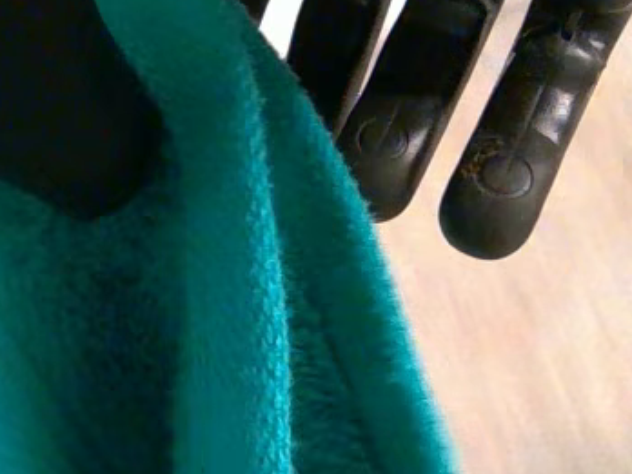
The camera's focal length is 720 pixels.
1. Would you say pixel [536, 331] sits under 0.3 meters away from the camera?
no
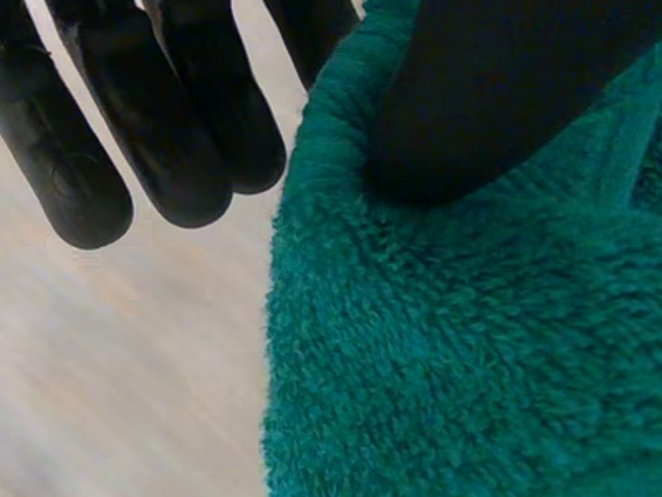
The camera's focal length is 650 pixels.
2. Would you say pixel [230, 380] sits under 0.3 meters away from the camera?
no
